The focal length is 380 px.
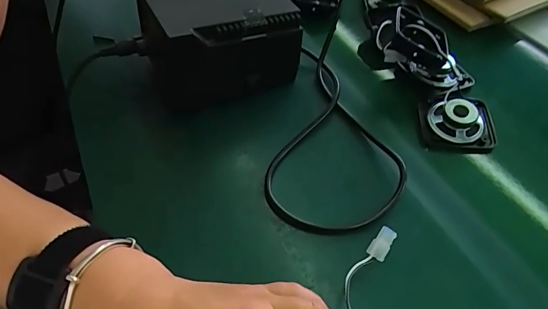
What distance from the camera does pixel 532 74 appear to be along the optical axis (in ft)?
1.509

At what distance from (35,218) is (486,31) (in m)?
0.543

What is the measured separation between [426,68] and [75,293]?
402 millimetres

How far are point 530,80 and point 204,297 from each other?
1.470 ft

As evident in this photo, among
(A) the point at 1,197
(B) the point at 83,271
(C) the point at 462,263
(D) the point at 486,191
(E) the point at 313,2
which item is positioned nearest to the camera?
(B) the point at 83,271

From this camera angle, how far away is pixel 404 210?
315mm

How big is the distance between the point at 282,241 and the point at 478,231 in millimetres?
168

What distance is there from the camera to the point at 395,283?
28.8 cm

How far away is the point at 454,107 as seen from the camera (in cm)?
38.8

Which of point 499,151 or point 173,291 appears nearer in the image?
point 173,291

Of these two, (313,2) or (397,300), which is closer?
(397,300)

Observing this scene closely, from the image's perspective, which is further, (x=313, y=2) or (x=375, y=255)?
(x=313, y=2)

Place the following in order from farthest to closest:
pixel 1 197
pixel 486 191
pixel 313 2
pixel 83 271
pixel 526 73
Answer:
pixel 313 2
pixel 526 73
pixel 486 191
pixel 1 197
pixel 83 271

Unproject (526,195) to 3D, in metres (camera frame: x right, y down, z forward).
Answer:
(0.230, 0.038, 0.348)

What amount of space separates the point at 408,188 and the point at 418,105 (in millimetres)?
134

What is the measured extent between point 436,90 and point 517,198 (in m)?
0.139

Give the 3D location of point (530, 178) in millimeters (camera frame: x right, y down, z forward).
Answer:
(243, 23, 361)

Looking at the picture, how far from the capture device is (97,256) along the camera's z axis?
23.1 cm

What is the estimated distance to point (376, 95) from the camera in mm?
473

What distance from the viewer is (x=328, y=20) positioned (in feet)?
1.684

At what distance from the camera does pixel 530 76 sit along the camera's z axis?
0.457 meters

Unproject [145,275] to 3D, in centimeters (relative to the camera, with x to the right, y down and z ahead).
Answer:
(-7.9, 7.4, 23.5)

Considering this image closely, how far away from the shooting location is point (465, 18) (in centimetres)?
49.9
